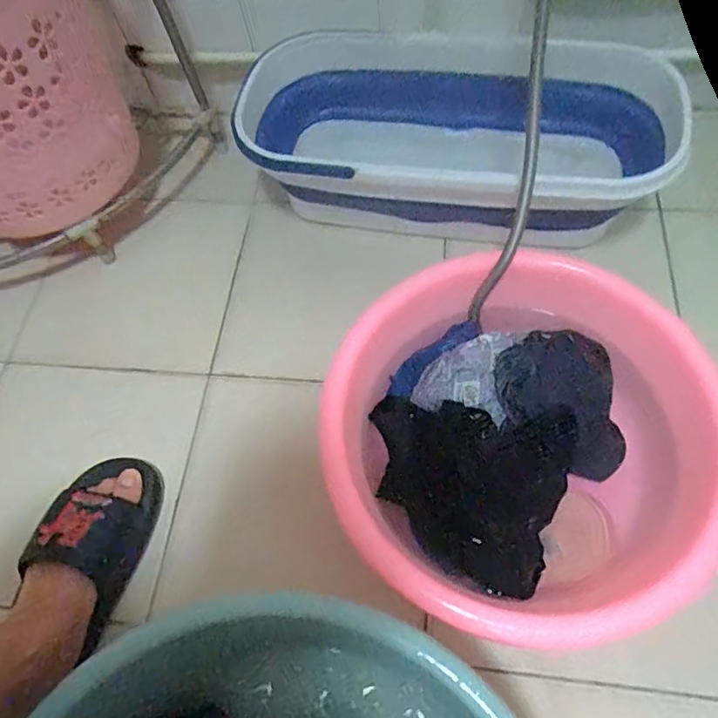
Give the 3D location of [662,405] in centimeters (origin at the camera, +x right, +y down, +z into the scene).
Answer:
(30.4, 4.7, 54.1)

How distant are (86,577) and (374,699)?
31.1 cm

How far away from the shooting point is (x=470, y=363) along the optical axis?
1.916ft

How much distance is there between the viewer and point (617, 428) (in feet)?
1.887

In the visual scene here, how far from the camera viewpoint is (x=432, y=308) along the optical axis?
605mm

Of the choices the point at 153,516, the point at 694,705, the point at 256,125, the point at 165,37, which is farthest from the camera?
the point at 165,37

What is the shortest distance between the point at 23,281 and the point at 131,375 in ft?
0.895

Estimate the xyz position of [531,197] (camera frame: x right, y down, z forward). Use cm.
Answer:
(17.9, -16.8, 56.3)

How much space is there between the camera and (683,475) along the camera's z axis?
0.500 meters

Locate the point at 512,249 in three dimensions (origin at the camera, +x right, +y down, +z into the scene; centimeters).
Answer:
(16.3, -11.6, 57.2)

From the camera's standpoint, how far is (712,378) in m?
0.515

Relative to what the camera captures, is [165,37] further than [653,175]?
Yes

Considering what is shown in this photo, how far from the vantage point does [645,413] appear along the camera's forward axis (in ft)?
1.820

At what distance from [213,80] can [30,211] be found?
342 millimetres

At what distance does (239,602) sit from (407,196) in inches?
18.62

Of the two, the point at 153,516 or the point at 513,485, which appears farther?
the point at 153,516

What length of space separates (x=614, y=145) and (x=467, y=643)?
635mm

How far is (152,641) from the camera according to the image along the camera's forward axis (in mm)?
420

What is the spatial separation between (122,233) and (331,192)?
0.367 metres

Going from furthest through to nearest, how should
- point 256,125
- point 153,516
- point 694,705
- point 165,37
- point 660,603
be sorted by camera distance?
point 165,37
point 256,125
point 153,516
point 694,705
point 660,603

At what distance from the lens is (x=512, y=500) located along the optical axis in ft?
1.776

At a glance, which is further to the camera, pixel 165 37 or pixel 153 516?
pixel 165 37

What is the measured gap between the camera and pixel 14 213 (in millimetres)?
704
